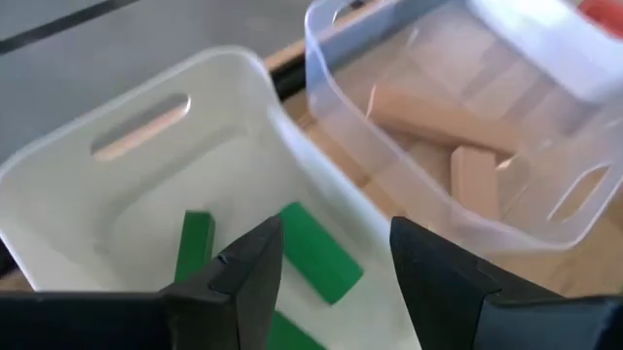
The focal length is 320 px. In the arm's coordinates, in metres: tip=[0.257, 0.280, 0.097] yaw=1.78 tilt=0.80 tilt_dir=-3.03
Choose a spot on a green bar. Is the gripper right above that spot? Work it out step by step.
Green bar: at (316, 256)
Spot straight below the gripper: (316, 273)
Gap right in the picture: about 0.000 m
Gap up in the picture: about 0.009 m
Picture right, in the arm's axes = (cos(yaw), sin(yaw)) = (cos(1.78), sin(1.78)) = (-0.208, 0.978)
Picture up, in the arm's axes = (-sin(yaw), cos(yaw)) = (-0.978, -0.208)
Move = gap right * picture right + gap up * picture up = 0.000 * (-0.208, 0.978) + 0.009 * (-0.978, -0.208) = (-0.009, -0.002) m
Goal = tip + move = (0.257, 0.280) + (-0.009, -0.002) = (0.248, 0.278) m
Distance to move = sqrt((-0.009)^2 + (-0.002)^2) = 0.009 m
Lined up (within 0.02 m)? 0.009 < 0.02, so yes
